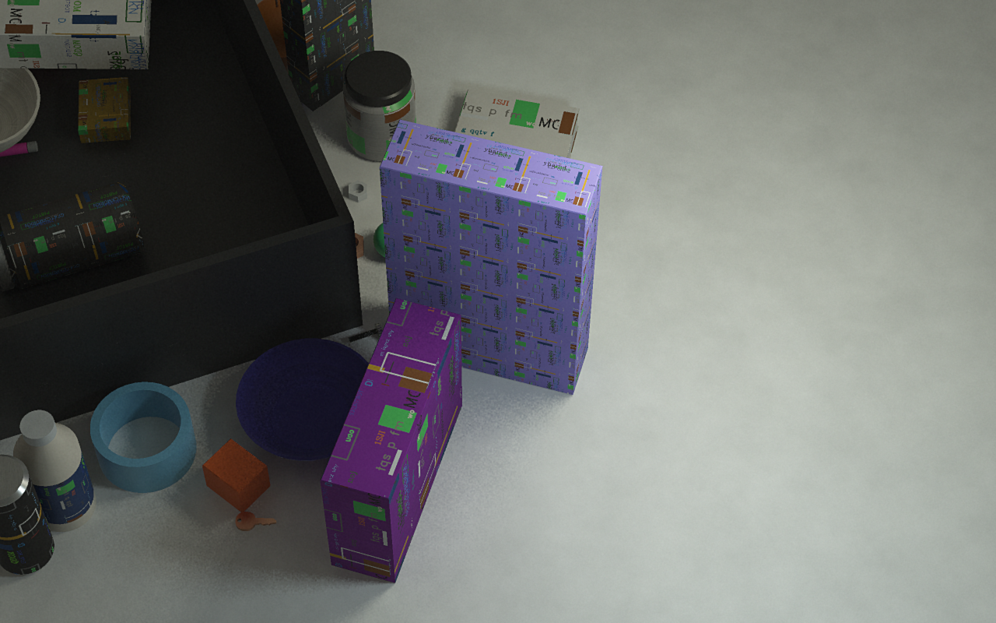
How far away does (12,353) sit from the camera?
5.874ft

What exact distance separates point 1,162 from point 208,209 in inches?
9.19

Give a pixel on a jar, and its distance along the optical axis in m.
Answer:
(377, 101), 2.010 m

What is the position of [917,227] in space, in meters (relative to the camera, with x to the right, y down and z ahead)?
(0.438, -0.088, 2.045)

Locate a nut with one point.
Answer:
[358,187]

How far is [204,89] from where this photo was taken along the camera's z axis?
2.143m

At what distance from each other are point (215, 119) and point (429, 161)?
47.4 cm

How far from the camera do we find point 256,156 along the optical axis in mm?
2089

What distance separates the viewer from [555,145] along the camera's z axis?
206.6 centimetres

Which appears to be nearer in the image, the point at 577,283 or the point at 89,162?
the point at 577,283

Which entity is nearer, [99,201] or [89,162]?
[99,201]

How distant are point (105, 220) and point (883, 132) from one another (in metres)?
0.830

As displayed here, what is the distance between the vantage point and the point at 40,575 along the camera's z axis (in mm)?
1805

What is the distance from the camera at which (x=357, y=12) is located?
2.075 metres

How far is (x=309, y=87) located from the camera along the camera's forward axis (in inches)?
82.66

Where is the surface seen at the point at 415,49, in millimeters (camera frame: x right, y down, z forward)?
(-92, -291, 2184)

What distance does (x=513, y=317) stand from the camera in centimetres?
184.4

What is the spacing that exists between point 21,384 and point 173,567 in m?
0.223

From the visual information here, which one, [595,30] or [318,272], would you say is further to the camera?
[595,30]
